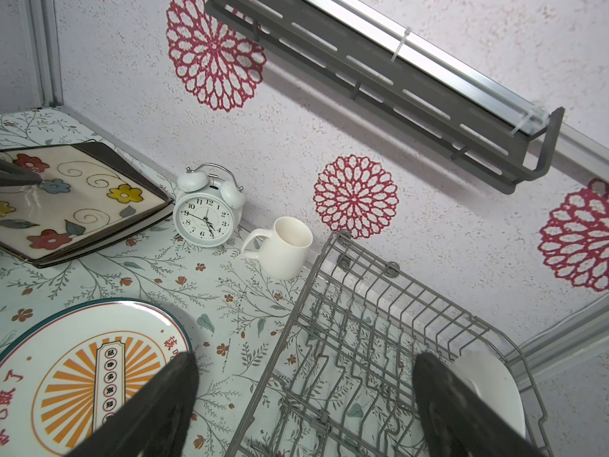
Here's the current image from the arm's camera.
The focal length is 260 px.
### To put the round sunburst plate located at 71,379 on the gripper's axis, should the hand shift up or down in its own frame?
down

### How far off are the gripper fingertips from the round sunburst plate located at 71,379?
31.8 centimetres

